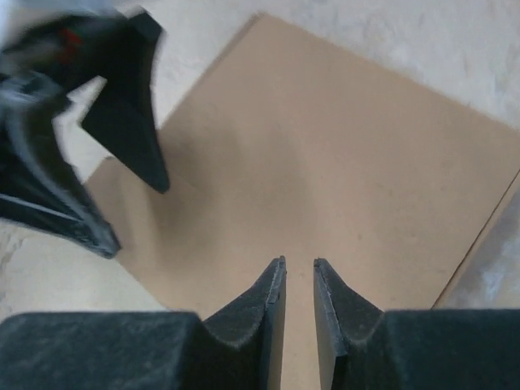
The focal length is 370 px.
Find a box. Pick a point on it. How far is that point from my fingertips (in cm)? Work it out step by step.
Where the fingertips would meet: pixel (300, 256), depth ≈ 14.8 cm
Box: pixel (334, 165), depth ≈ 27.2 cm
Ahead = object depth − fingertip depth = 27.2 − 14.8 = 12.4 cm
Right of the fingertips ≈ 2.3 cm
Down from the fingertips ≈ -4.4 cm
Straight-line distance = √(ahead² + right² + down²) = √(12.4² + 2.3² + (-4.4)²) = 13.4 cm
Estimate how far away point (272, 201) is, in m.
0.269
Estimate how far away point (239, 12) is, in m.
0.428
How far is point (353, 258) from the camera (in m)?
0.249
